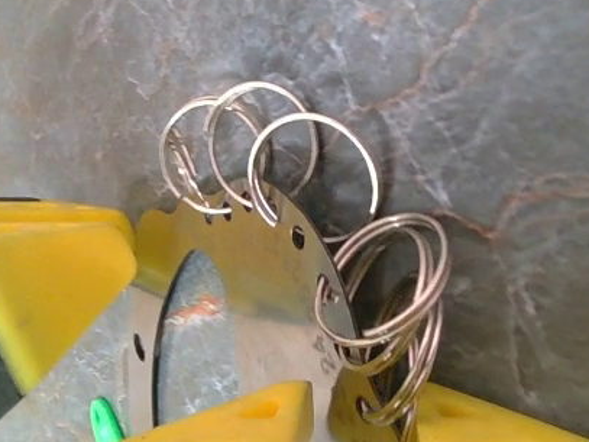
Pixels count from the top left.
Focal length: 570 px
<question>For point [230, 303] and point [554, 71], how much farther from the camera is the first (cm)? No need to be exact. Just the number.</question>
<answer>7</answer>
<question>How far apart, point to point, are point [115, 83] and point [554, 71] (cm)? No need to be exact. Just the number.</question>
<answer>13</answer>
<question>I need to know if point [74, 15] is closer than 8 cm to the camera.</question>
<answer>No.</answer>
